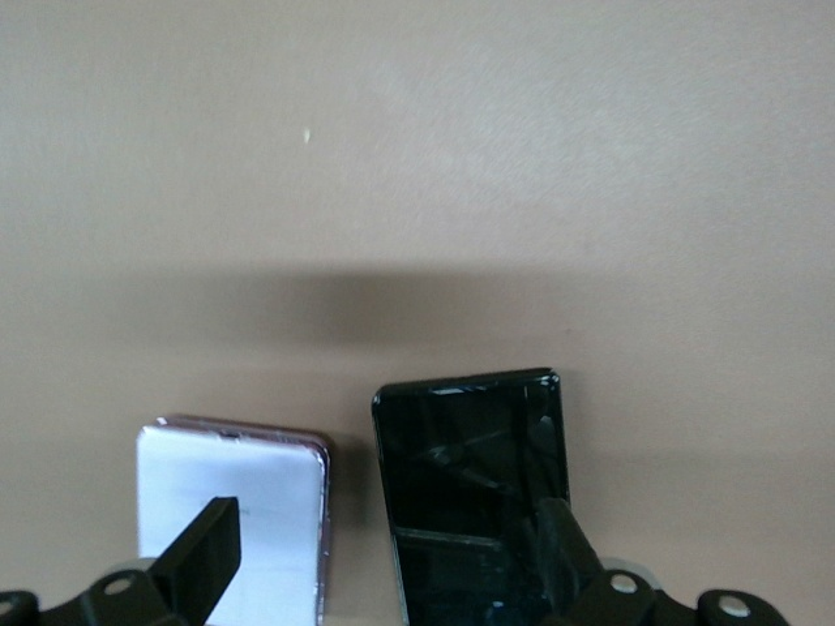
Prompt: Turn this photo 90° to the right: does the white phone at pixel column 192, row 459 end up above or below the long slim black phone at pixel column 471, row 449?
Response: above

Prompt: Which way should the gripper move sideways to back away from the white phone at pixel column 192, row 459, right or left, from the camera's view?
Response: right

